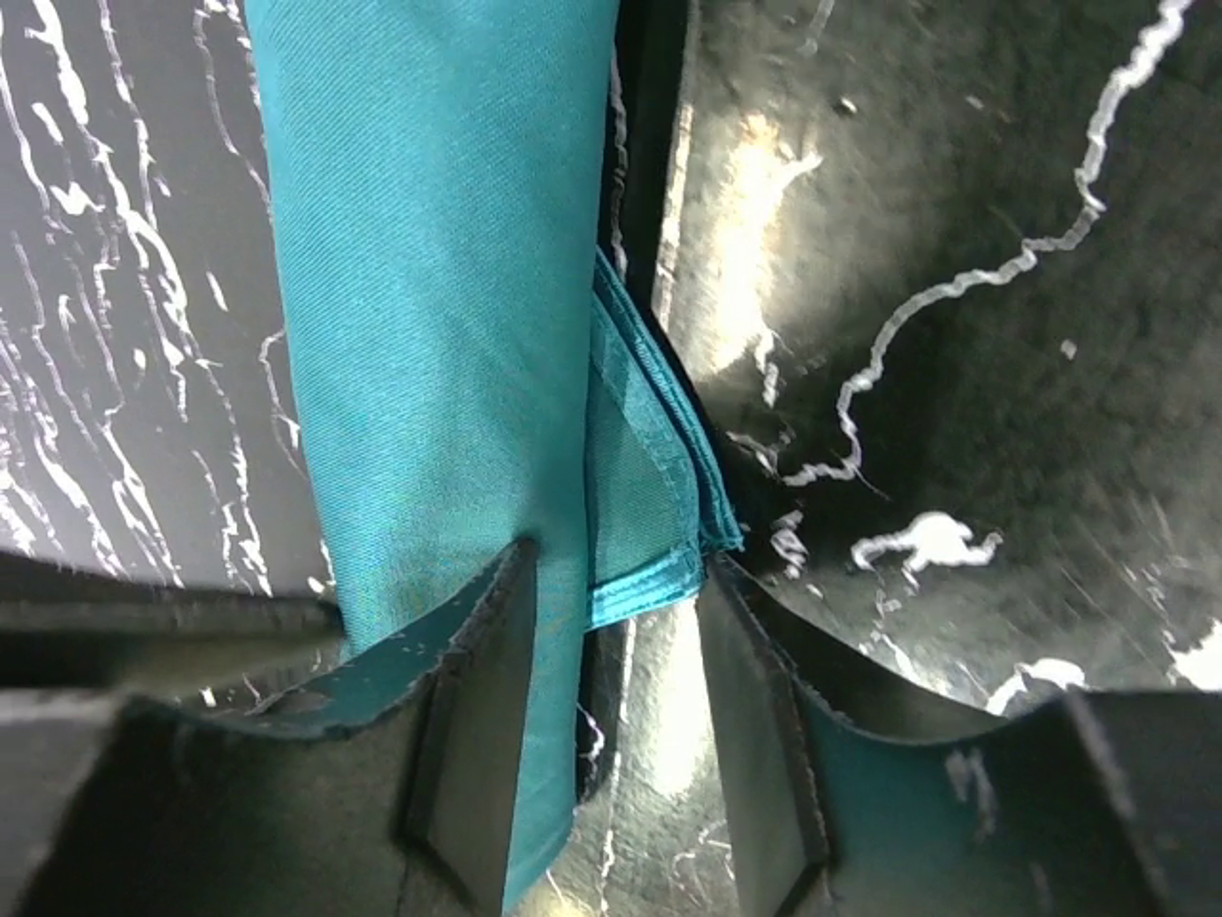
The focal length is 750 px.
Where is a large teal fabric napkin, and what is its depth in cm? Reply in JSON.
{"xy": [489, 400], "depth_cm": 12.8}
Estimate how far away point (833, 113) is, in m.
0.104
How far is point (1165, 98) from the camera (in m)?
0.085
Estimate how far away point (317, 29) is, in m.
0.109
